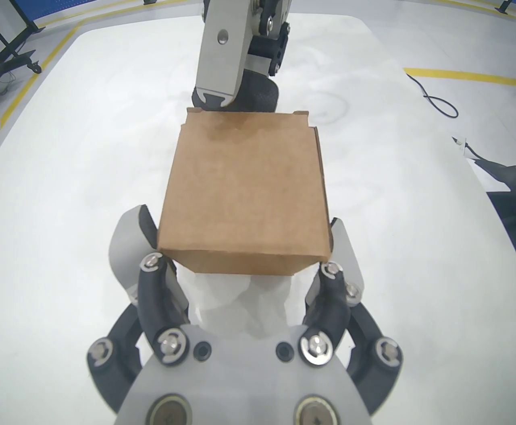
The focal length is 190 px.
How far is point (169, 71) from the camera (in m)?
0.28
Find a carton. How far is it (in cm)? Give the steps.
Location: (246, 188)
Opposite edges: (166, 190), (325, 195)
Span in pixels = √((325 - 166)² + (195 - 190)²) = 159 px
Physical span ≈ 8.0 cm
Depth = focal length · physical span / span in pixels = 190 · 8.0 / 159 = 9.6 cm
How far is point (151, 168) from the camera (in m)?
0.21
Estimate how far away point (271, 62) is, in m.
0.13
